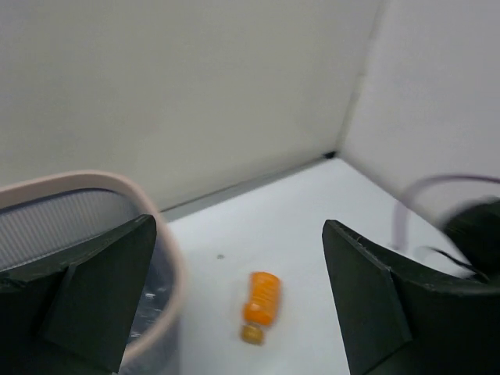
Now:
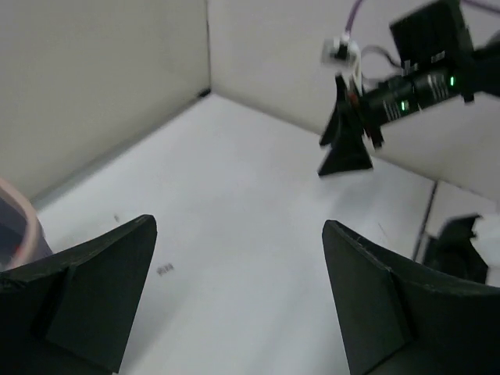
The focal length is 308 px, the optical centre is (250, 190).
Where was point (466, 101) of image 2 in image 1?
moved
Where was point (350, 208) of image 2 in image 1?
hidden
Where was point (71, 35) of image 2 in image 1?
[237, 89]
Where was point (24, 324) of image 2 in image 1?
on the gripper
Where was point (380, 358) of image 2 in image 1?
on the gripper
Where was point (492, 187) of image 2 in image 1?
out of view
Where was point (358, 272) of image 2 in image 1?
on the gripper
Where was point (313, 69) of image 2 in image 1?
[457, 165]
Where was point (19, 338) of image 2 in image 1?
on the gripper
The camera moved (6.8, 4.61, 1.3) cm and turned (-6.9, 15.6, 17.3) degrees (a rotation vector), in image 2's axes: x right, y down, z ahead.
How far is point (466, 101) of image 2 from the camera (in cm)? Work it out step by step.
Same point in image 1: it moved, so can't triangulate
Depth: about 35.1 cm
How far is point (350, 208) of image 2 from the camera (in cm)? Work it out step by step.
Same point in image 1: hidden, so can't triangulate
Depth: about 67.8 cm
